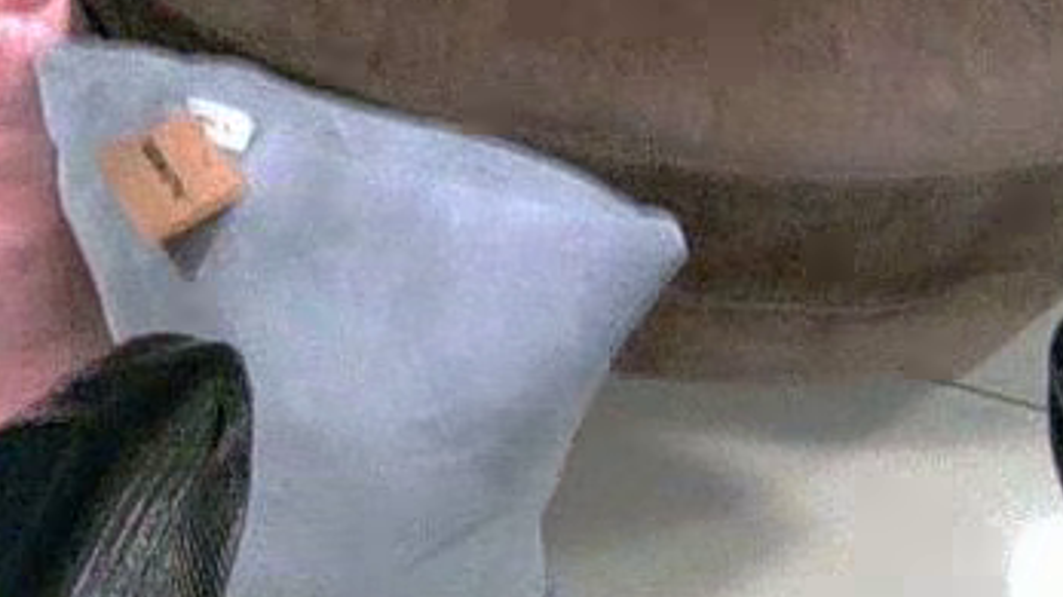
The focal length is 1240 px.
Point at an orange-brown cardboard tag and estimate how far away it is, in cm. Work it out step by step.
Position in the image: (170, 172)
Edges: (124, 204), (215, 147)
Span in pixels = sqrt((215 - 124)^2 + (204 - 147)^2) = 107 px
Physical span ≈ 4.2 cm
Depth = focal length * physical span / span in pixels = 1240 * 4.2 / 107 = 48.7 cm
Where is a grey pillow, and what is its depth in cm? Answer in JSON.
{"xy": [427, 292], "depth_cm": 49.3}
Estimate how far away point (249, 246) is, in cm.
50.3
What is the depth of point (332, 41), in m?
0.547
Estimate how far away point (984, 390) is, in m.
0.853
